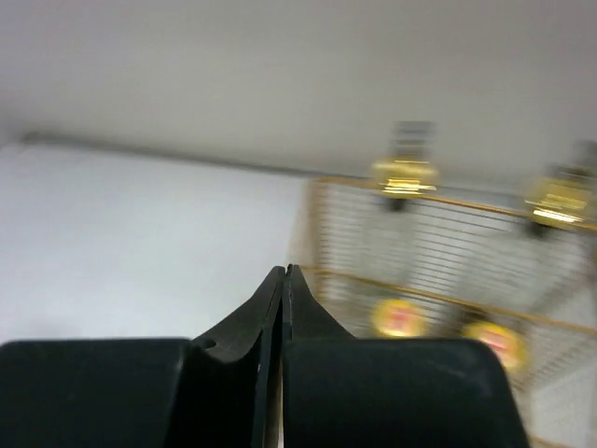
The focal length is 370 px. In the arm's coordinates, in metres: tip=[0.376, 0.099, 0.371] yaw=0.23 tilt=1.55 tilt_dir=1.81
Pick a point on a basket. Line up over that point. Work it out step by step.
Basket: at (554, 389)
Spot straight below the gripper: (322, 431)
Gap right in the picture ≈ 0.272 m
Gap up in the picture ≈ 0.037 m
Picture right, in the arm's axes = (cos(yaw), sin(yaw)) = (cos(0.23), sin(0.23)) = (0.974, 0.228)
Picture up, in the arm's axes = (-sin(yaw), cos(yaw)) = (-0.228, 0.974)
Move = gap right × picture right + gap up × picture up = 0.272 × (0.974, 0.228) + 0.037 × (-0.228, 0.974) = (0.256, 0.098) m
New position = tip + move = (0.376, 0.099) + (0.256, 0.098) = (0.632, 0.197) m
Length of the move = √(0.256² + 0.098²) = 0.274 m
Lined up before moving (within 0.02 m)? 0.274 ≥ 0.02, so no
